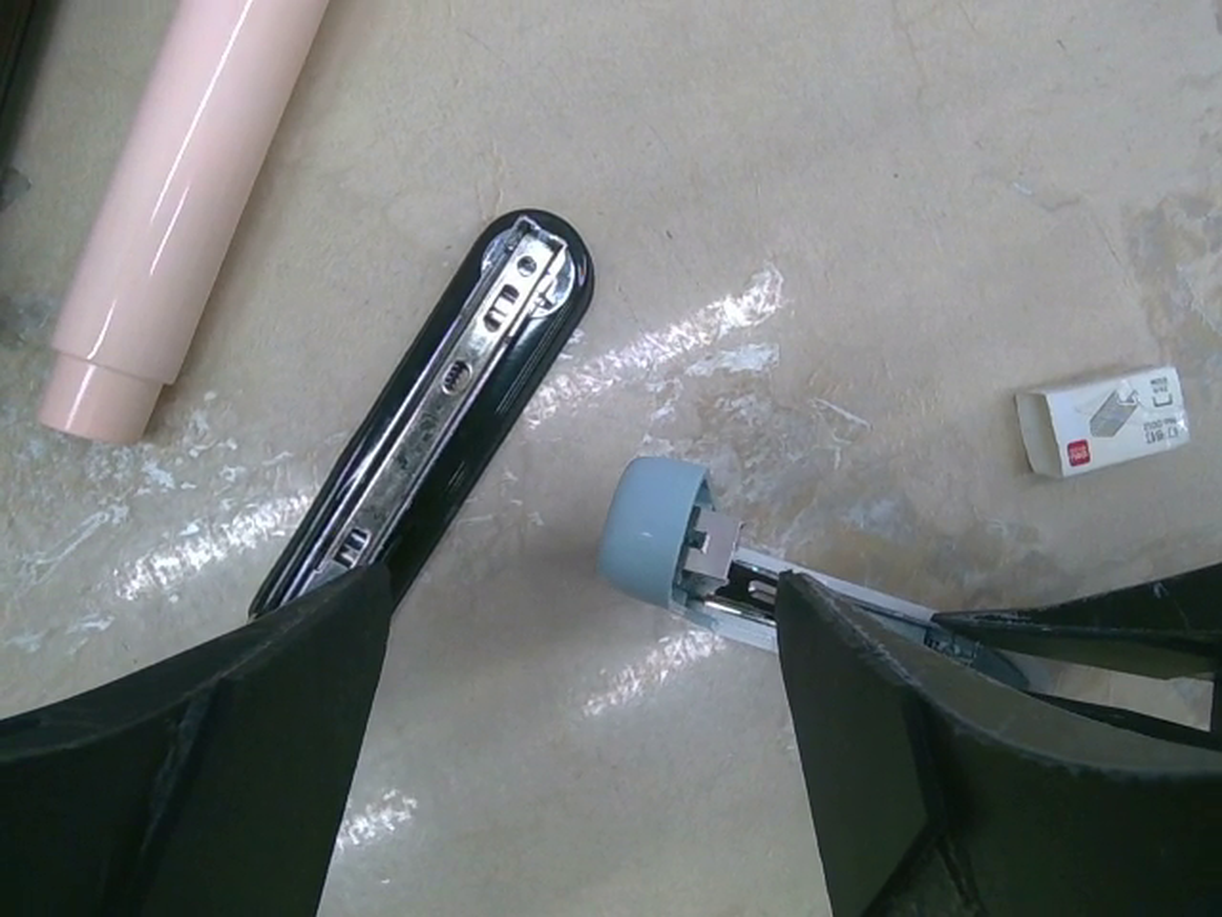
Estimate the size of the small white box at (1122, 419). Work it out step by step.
True size ≈ 5.7 cm
Opposite edges: (1024, 438), (1182, 408)
Size in pixels = √((1182 - 1024)² + (438 - 408)²) = 161 px
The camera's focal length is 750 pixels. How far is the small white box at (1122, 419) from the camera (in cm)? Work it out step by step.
Depth = focal length × true size / size in pixels = 750 × 5.7 / 161 = 26.6 cm
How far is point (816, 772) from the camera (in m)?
0.12
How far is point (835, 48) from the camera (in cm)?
26.9
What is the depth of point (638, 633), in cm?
24.7
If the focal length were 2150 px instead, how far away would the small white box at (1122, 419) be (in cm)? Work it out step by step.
Depth = focal length × true size / size in pixels = 2150 × 5.7 / 161 = 76.1 cm
